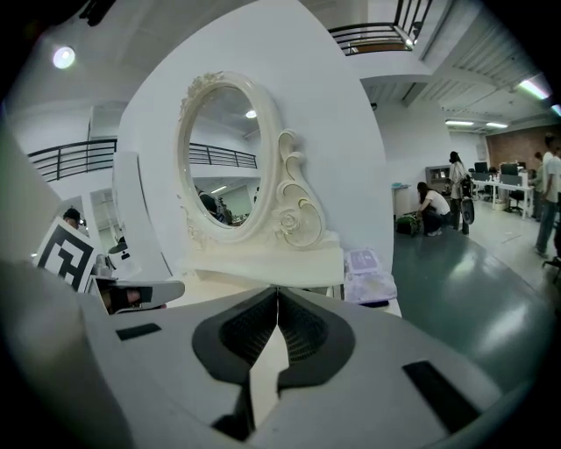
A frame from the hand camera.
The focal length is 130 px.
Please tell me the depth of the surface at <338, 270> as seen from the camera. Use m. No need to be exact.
0.25 meters

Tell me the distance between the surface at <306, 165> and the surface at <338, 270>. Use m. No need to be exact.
0.28 meters

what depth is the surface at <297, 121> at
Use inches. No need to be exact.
12 inches

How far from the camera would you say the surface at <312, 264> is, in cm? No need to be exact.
30 centimeters

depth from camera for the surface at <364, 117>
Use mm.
248 millimeters

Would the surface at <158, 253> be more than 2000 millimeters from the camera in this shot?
No

